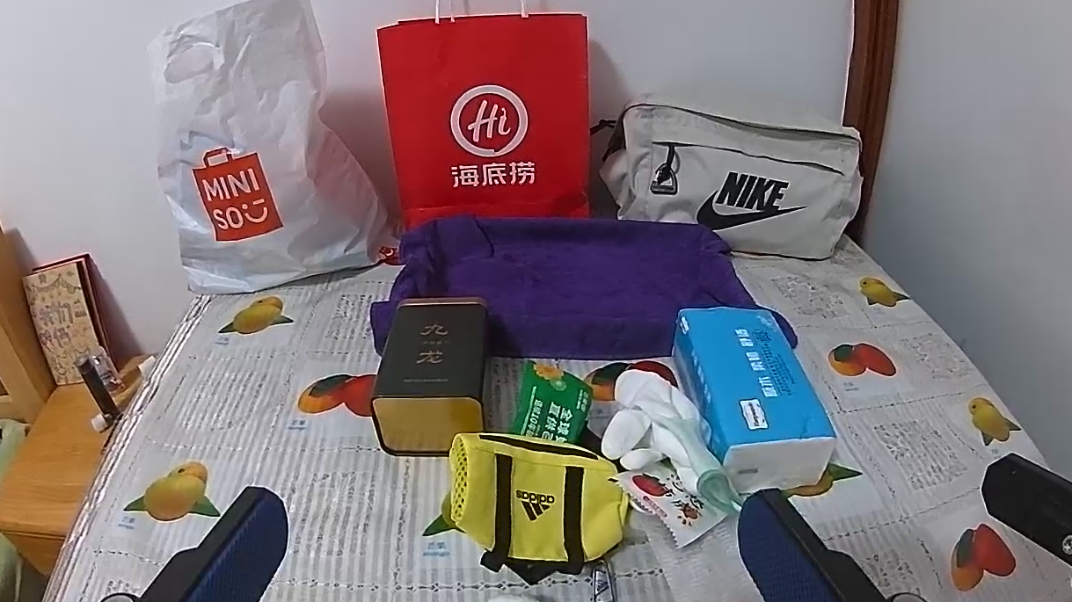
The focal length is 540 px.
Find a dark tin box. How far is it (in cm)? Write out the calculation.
Pixel: (432, 374)
Endpoints: (377, 375), (485, 379)
Apparent span = sqrt((485 - 377)^2 + (379 - 375)^2) = 108 px
Physical span ≈ 7.7 cm
Depth = focal length * physical span / apparent span = 540 * 7.7 / 108 = 38.5 cm
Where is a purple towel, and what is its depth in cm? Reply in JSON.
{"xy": [568, 278], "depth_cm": 58.4}
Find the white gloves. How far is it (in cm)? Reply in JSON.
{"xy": [647, 423], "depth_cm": 34.5}
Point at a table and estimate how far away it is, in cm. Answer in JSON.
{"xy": [348, 519], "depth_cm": 34.9}
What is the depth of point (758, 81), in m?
0.684
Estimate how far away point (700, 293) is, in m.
0.553
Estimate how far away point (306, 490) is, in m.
0.370
